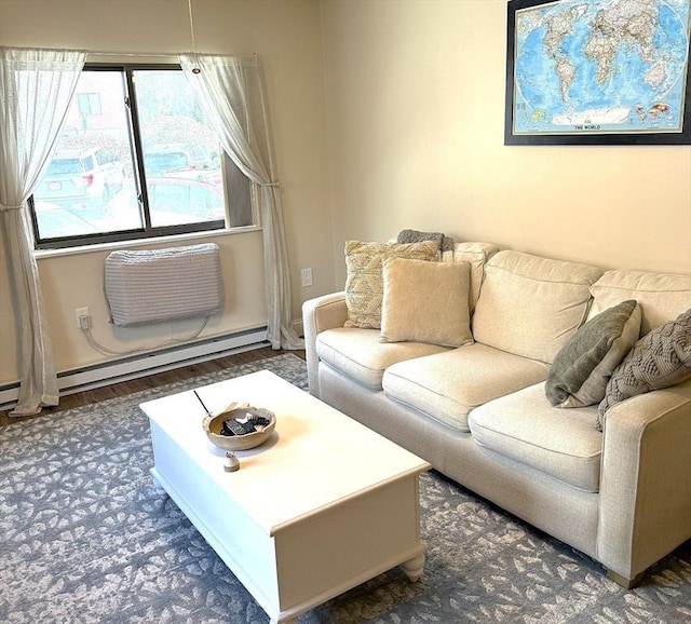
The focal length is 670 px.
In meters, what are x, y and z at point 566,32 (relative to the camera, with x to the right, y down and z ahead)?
(1.01, -1.28, 3.06)

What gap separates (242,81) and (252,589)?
3294mm

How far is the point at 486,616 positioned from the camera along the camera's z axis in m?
2.07

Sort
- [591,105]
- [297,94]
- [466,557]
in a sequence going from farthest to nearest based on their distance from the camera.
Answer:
[297,94], [591,105], [466,557]

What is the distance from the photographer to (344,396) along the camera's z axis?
3.38m

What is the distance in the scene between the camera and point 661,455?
6.77ft

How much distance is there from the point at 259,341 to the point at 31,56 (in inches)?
89.7

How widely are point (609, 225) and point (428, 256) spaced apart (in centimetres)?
89

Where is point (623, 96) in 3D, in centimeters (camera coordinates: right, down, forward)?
(121, -93, 290)

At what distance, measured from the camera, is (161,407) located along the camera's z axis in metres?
2.75

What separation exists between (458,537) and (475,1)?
2653 mm

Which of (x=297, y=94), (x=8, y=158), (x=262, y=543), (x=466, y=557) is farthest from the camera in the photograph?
(x=297, y=94)

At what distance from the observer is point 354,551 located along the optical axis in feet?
6.82

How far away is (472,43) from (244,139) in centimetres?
161

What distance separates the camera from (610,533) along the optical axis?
212 centimetres

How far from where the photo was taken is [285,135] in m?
4.64

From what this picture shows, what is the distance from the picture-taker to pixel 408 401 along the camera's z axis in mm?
2850

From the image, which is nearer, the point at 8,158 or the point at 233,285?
the point at 8,158

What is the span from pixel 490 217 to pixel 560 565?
1978 mm

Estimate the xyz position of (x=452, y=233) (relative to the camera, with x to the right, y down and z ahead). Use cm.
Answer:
(64, -47, 398)

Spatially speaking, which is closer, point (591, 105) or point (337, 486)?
point (337, 486)

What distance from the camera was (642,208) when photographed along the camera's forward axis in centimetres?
295

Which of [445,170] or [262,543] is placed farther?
[445,170]
